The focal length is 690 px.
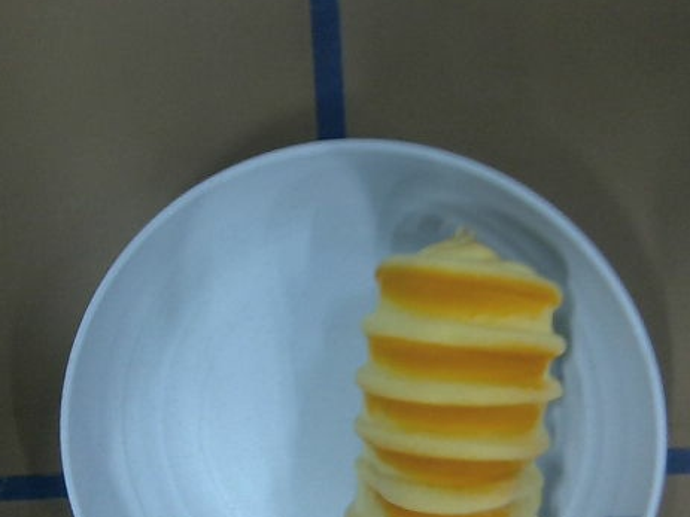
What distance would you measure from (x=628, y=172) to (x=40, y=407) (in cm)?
23.0

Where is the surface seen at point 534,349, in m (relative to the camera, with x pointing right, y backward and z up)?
(0.057, -0.208, -0.027)

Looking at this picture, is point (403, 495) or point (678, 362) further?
point (678, 362)

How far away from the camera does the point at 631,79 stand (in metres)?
0.234

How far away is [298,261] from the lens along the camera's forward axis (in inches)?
9.63

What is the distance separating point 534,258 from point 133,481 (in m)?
0.162

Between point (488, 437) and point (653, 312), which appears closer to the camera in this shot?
point (488, 437)

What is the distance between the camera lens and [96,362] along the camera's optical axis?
0.235m

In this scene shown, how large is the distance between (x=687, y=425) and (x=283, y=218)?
0.525ft

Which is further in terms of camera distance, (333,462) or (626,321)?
(333,462)

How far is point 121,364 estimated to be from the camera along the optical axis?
0.242m

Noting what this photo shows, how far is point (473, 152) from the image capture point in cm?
24.0

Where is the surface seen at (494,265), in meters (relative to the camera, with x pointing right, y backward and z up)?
(0.045, -0.211, -0.002)

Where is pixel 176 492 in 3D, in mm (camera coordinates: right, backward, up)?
(-63, -253, -87)

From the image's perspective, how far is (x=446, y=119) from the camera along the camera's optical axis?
0.787 ft

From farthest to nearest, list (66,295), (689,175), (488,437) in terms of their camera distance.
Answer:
(66,295) → (689,175) → (488,437)

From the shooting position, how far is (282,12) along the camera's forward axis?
0.240 metres

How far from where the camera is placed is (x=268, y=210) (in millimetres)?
234

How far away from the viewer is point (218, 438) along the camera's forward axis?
0.254 meters

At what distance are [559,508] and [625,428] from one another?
4.1cm

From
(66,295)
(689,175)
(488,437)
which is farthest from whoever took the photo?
(66,295)

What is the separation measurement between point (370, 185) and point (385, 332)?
0.049 metres
